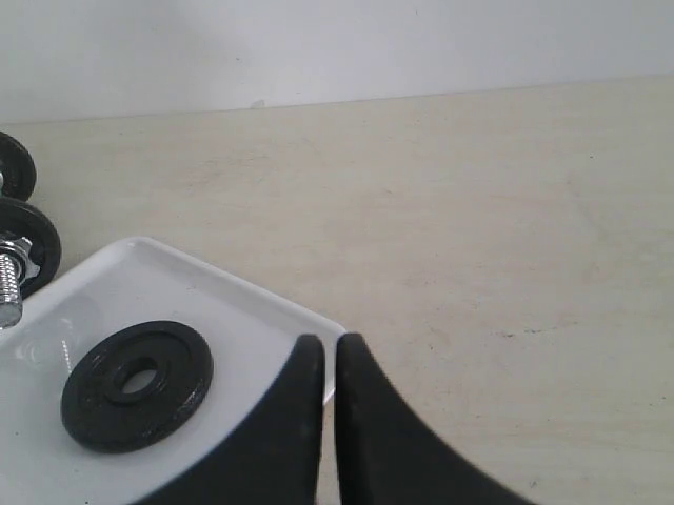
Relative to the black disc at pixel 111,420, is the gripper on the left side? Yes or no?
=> no
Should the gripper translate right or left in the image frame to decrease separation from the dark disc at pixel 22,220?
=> left
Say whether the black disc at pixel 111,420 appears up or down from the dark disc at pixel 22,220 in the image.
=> down
